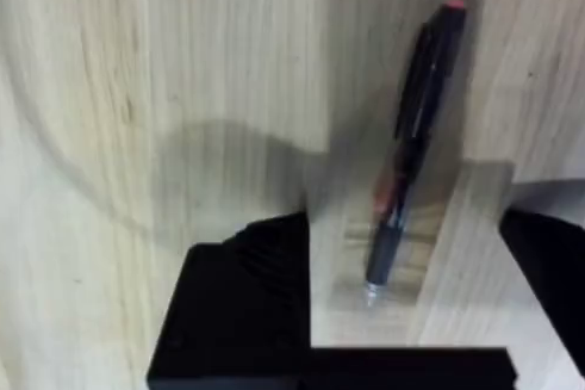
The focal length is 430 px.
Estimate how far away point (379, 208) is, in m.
0.204
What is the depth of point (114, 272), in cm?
22.4
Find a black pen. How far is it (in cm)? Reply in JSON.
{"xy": [414, 154], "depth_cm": 18.7}
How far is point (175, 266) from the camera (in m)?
0.221
